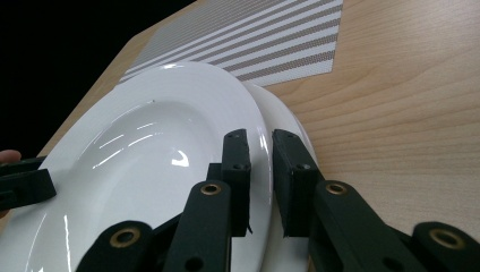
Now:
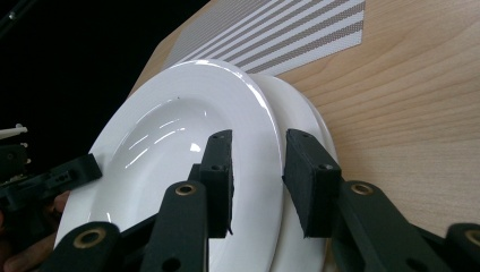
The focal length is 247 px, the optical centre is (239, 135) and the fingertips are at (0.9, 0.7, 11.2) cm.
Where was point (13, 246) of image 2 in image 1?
out of view
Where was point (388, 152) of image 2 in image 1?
[347, 178]
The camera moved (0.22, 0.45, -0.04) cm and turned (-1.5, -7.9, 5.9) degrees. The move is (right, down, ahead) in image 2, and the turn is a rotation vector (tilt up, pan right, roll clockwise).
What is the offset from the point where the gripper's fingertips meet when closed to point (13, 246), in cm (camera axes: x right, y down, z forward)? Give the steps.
Match in image 1: out of view, so can't triangulate
Depth ≈ 22.7 cm
Right of the camera ≈ -21.0 cm
Down from the camera ≈ 10.2 cm
From the fingertips = (right, down, depth) - fingertips = (-21.0, 10.2, 22.7) - (0.9, 0.7, 11.2) = (-21.9, 9.5, 11.5) cm
Between the fingers? no
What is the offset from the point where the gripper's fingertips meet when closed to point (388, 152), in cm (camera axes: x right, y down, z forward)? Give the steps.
Match in image 1: (347, 178)
Lens distortion: small
With the camera's turn undone = (347, 178) rotated by (1.5, 7.9, -5.9) degrees = (394, 160)
Disparity in y = 160 - 152 = 8 px, too small to triangulate
Depth ≈ 13.0 cm
Right of the camera = (x - centre x) * depth / focal length = (388 - 239) * 13.0 / 247 = 7.8 cm
Down from the camera = (y - centre y) * depth / focal length = (152 - 135) * 13.0 / 247 = 0.9 cm
From the fingertips = (right, down, depth) - fingertips = (7.8, 0.9, 13.0) - (0.9, 0.7, 11.2) = (6.9, 0.2, 1.8) cm
Between the fingers? no
